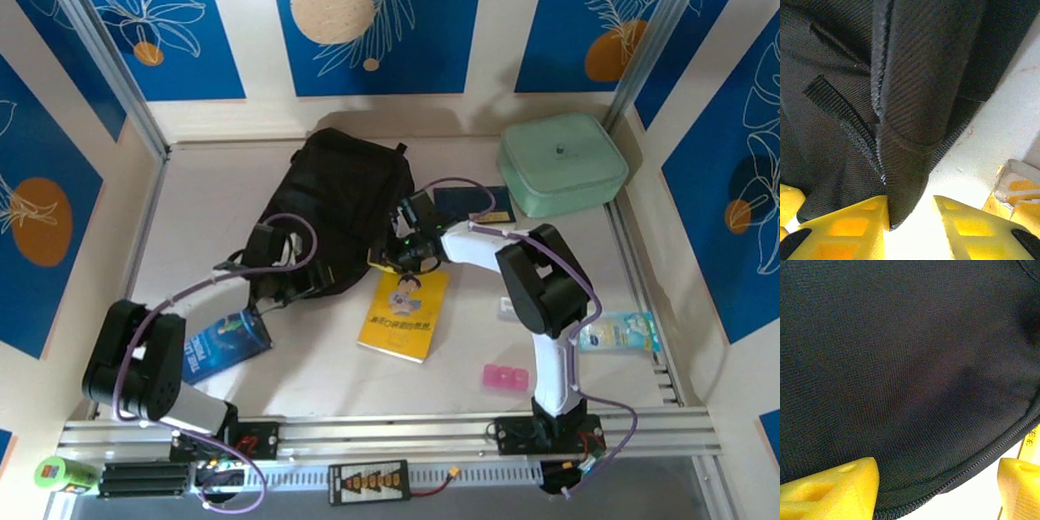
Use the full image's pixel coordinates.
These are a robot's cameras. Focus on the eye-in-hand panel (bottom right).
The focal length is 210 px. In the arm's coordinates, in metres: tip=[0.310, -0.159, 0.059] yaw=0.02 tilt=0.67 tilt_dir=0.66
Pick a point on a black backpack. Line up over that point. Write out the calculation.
Black backpack: pixel (895, 368)
Where the gripper would land: (914, 451)
Offset right in the picture ≈ -0.004 m
Offset up in the picture ≈ 0.044 m
Picture right, in the arm's axes = (cos(yaw), sin(yaw)) = (cos(0.02), sin(0.02)) = (1.000, 0.020)
Picture up, in the arm's axes = (-sin(yaw), cos(yaw)) = (-0.020, 1.000)
Move = offset right · picture right + offset up · picture up = -0.004 · (1.000, 0.020) + 0.044 · (-0.020, 1.000) = (-0.005, 0.044) m
Target = tip + move = (0.310, -0.159) + (-0.005, 0.044) = (0.305, -0.115) m
Distance to move = √((-0.005)² + 0.044²) = 0.044 m
Lined up before moving (within 0.02 m)? 0.044 ≥ 0.02, so no
